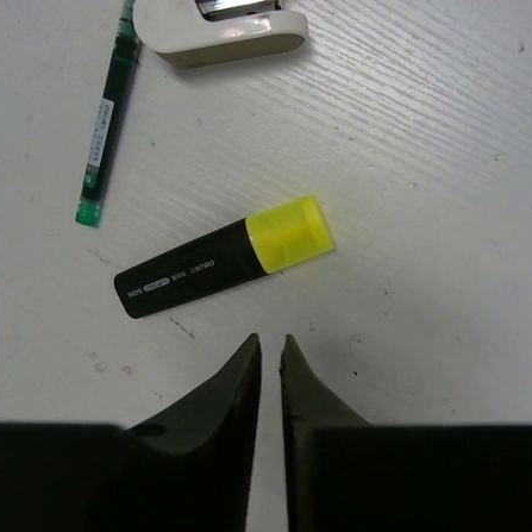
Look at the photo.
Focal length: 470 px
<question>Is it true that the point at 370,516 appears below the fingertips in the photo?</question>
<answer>yes</answer>
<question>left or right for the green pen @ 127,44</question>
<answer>left</answer>
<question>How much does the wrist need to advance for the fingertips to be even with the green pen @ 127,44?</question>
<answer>0.129 meters</answer>
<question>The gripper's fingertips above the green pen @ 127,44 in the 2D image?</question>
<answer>no</answer>
